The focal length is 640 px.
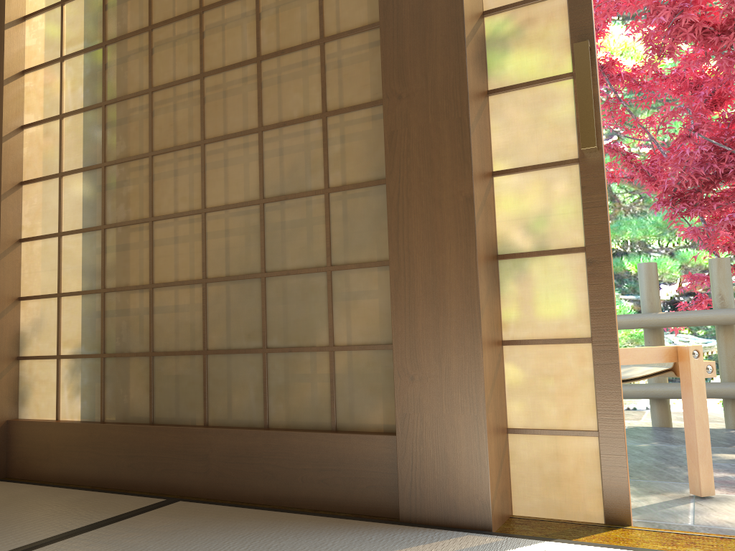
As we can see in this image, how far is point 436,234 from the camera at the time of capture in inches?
68.8

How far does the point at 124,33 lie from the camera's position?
2.52 m

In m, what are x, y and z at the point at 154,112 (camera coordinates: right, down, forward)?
(-0.81, -0.62, 2.41)

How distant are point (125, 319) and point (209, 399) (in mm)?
502

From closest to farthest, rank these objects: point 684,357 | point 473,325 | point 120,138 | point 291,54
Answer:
point 473,325, point 291,54, point 684,357, point 120,138

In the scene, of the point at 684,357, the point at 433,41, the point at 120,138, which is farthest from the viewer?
the point at 120,138

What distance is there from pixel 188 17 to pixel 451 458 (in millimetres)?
1829

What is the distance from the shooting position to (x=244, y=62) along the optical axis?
2.22 metres

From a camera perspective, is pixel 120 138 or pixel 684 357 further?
pixel 120 138

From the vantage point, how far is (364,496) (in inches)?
72.4

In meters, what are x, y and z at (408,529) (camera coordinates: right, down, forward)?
(0.11, 0.66, 1.65)

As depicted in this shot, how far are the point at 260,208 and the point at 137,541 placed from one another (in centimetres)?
107

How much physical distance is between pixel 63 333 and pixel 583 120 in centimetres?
210

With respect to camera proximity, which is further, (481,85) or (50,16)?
(50,16)

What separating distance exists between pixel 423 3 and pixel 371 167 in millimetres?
490

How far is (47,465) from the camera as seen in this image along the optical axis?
8.12 ft

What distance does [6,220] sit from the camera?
2.67 meters

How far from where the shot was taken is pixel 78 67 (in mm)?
2636

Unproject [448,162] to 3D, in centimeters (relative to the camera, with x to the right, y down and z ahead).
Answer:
(22, -31, 175)

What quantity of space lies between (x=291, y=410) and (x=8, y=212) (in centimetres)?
159

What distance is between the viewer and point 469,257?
170 cm

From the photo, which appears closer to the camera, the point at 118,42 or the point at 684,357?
the point at 684,357

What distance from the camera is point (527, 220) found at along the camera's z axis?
6.03 feet
